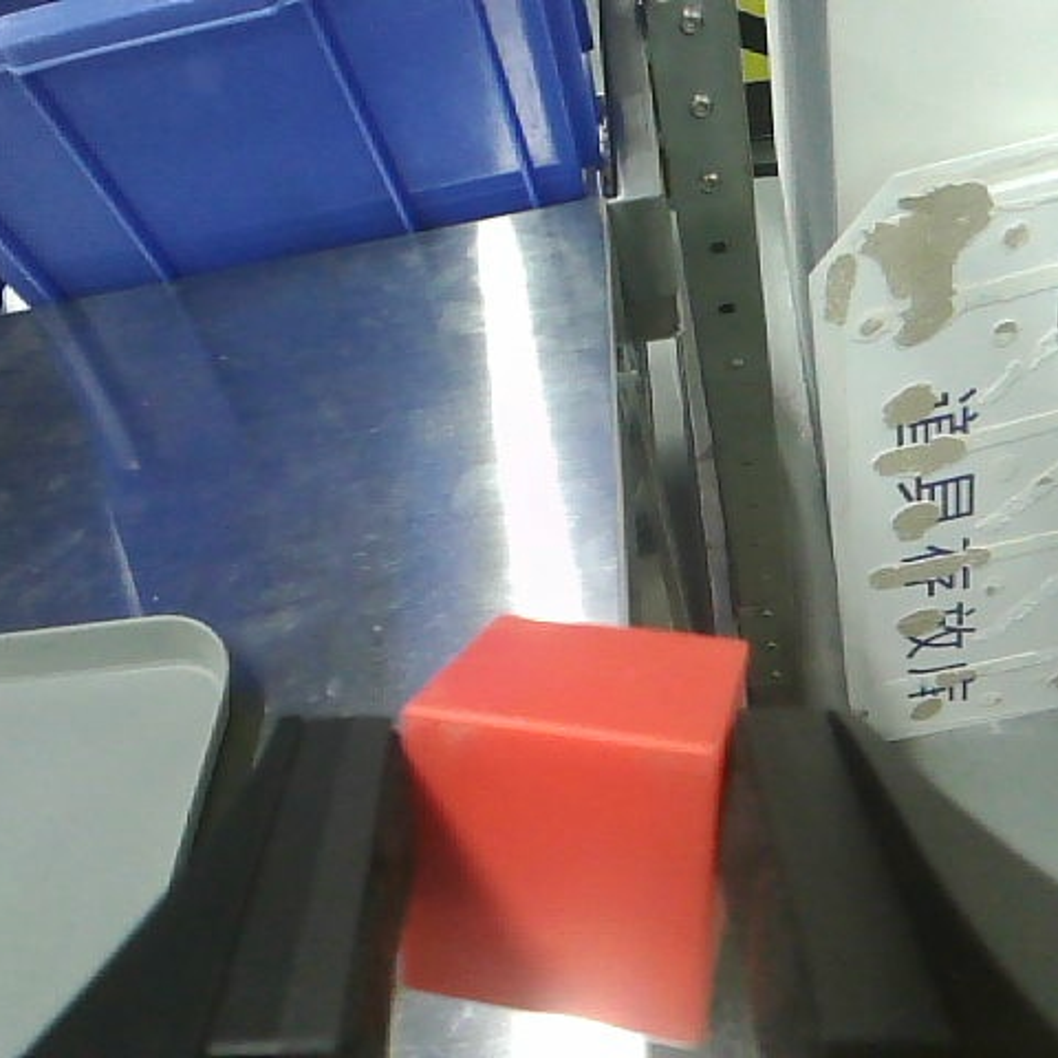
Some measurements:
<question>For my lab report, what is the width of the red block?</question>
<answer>3.1 centimeters.</answer>
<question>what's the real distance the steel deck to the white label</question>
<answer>64.7 centimeters.</answer>
